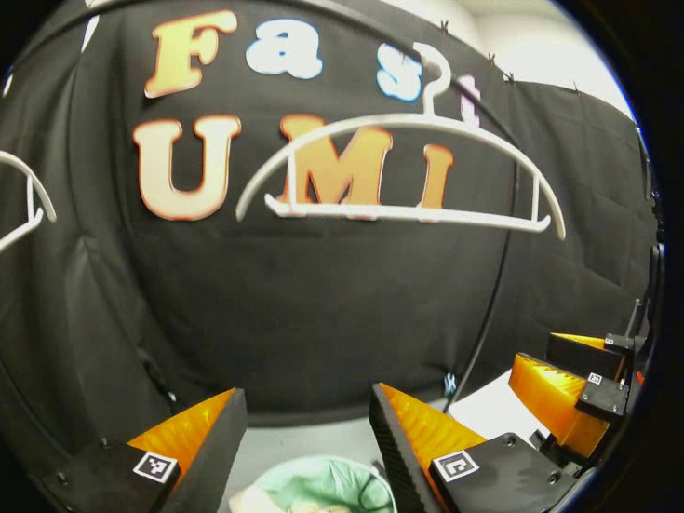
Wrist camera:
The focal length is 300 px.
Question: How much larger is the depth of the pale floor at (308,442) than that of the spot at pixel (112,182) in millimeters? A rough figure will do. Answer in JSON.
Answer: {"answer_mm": 384}

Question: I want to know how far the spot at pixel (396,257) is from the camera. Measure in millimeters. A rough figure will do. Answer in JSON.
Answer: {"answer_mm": 998}

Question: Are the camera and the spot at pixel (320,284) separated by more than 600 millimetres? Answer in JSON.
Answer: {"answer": true}

